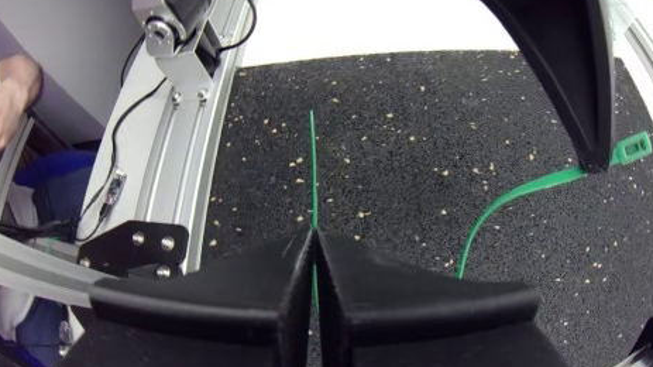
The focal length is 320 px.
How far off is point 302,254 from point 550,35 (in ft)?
0.383

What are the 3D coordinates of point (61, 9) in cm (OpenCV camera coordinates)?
(-113.6, -70.3, 85.6)

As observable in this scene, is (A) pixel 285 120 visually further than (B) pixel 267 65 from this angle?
No

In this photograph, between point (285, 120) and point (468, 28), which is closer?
point (285, 120)

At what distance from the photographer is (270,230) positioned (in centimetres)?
30.1

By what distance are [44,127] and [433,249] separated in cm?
184.3

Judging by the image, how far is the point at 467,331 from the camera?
1.60 inches

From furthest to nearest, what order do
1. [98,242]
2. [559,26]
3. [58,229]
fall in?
[58,229]
[98,242]
[559,26]

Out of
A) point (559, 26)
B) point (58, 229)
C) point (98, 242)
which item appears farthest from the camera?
point (58, 229)

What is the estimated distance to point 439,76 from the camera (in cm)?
34.2

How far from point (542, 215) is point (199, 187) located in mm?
343

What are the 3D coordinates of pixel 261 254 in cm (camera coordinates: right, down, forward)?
(-1.5, 1.7, 7.5)

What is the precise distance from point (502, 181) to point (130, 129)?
0.484 meters

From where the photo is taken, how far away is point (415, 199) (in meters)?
0.291

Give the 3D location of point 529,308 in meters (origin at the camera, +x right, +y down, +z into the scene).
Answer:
(0.031, 0.020, 0.040)

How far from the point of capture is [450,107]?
1.061ft

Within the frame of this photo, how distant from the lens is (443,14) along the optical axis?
40.0 centimetres

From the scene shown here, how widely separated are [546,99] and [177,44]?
0.429m

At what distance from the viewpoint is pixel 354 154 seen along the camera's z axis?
1.050ft

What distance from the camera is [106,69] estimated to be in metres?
1.218

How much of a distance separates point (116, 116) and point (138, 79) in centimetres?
7.5

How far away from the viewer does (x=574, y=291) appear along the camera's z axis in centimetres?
22.5

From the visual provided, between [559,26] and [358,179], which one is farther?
[358,179]
